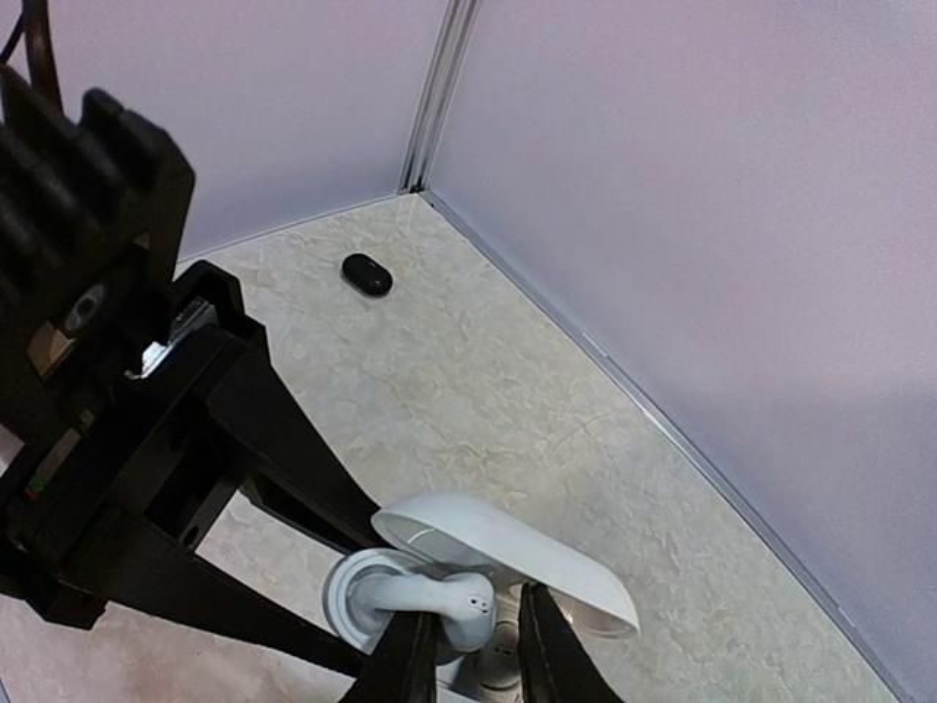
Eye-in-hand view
1. Find the gripper displacement, left-right and up-down in the camera view, that aligns it with the white earbud.
3 millimetres left, then 12 millimetres up
2. how far is the hand from the charging case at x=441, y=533 at the finger tips
about 19 millimetres
